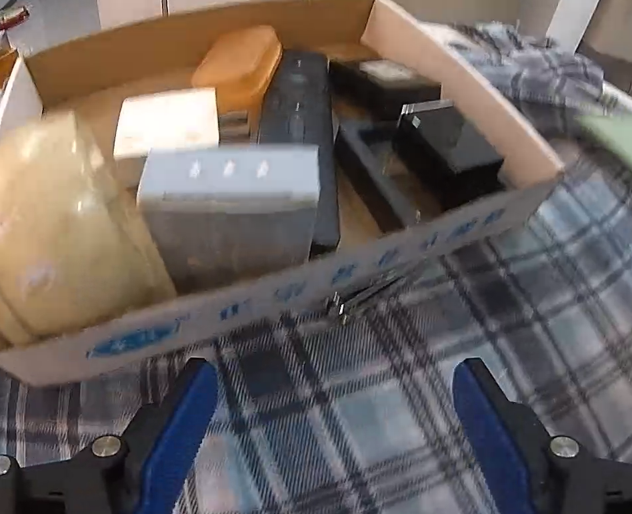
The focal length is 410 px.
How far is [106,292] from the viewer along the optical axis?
99 mm

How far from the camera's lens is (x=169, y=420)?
8.7 centimetres

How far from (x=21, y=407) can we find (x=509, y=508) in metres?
0.16

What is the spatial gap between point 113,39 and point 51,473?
22.5 centimetres

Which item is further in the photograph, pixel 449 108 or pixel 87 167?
pixel 449 108

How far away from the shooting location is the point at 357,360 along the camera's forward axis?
14.5 centimetres

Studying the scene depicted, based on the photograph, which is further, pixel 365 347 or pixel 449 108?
pixel 449 108

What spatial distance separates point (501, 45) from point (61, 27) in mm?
2611

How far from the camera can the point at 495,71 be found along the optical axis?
0.25 m

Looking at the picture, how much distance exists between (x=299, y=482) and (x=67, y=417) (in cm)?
8.4

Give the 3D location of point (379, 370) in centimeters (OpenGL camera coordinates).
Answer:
(2.3, -4.1, -14.4)

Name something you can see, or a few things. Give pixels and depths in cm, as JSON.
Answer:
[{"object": "grey box", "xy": [229, 205], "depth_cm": 9.9}, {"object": "shallow cardboard box", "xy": [260, 303], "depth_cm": 13.1}, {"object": "white adapter", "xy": [165, 125], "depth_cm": 17.3}, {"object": "cream round tin", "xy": [49, 233], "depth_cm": 8.7}, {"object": "orange case", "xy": [239, 64], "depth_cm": 19.9}, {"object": "dark remote", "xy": [300, 107], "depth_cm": 20.3}]

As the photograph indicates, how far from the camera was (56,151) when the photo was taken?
9.0cm

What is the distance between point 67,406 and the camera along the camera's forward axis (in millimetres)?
121

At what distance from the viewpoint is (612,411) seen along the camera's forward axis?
0.448ft

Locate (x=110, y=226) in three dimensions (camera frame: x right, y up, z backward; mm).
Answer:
(-53, 8, -96)

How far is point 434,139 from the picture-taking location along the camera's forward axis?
6.29 inches

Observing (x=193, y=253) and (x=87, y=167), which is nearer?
(x=87, y=167)
